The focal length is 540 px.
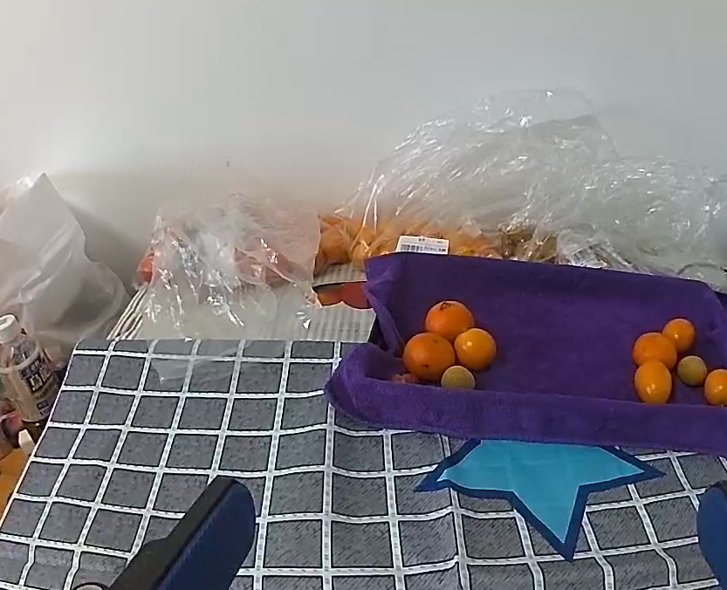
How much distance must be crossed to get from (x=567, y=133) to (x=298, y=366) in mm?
404

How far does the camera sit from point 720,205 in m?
0.545

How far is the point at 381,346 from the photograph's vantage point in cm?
43.8

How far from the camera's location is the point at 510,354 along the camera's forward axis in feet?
1.462

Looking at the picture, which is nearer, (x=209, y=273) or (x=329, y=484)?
(x=329, y=484)

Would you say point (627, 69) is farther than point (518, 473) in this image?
Yes

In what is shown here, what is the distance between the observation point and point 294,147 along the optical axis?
636 mm

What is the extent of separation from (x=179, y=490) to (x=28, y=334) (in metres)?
0.368

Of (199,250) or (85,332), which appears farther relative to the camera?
(85,332)

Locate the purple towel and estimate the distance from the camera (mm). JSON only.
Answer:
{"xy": [565, 327], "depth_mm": 476}

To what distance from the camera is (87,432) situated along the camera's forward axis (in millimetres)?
387

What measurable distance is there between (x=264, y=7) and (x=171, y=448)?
1.573 feet

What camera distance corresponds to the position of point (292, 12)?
560 mm

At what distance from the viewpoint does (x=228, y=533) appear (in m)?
0.098

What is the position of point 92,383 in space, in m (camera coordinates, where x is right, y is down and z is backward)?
(-0.243, 0.072, -0.427)

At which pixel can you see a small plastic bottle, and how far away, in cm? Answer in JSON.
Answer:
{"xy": [21, 367], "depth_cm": 48.1}

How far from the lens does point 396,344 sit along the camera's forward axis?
439mm

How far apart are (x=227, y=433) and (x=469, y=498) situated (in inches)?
7.31

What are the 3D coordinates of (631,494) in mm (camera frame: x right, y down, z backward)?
(180, 138, -317)
